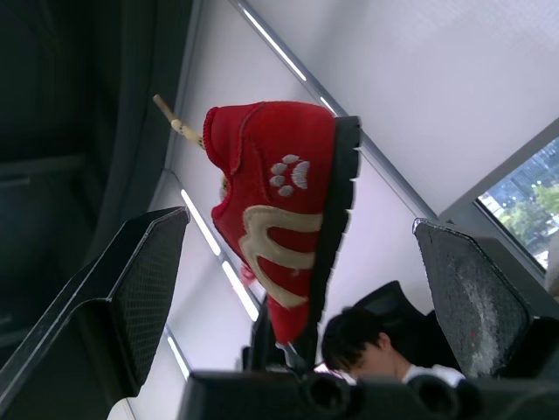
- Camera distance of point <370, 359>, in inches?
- about 33.9 in
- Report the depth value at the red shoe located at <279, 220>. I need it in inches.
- about 5.5 in
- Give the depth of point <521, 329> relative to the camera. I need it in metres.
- about 0.062 m
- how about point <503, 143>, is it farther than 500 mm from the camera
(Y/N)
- Y
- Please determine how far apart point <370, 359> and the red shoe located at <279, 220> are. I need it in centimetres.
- about 84.8 cm
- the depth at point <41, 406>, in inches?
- about 2.0 in
